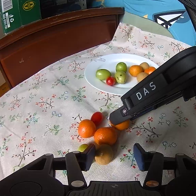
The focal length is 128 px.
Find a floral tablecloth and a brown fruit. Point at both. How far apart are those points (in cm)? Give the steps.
Floral tablecloth: pixel (46, 104), depth: about 25.7 cm
Brown fruit: pixel (104, 154), depth: about 16.3 cm
Gap in the image plane: about 15.9 cm
Depth gap = 25.7 - 16.3 = 9.4 cm
Total distance = sqrt(gap in the image plane^2 + depth gap^2) = sqrt(15.9^2 + 9.4^2) = 18.5 cm
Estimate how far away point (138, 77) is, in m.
0.281
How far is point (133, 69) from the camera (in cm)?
29.1
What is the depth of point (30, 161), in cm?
17.0
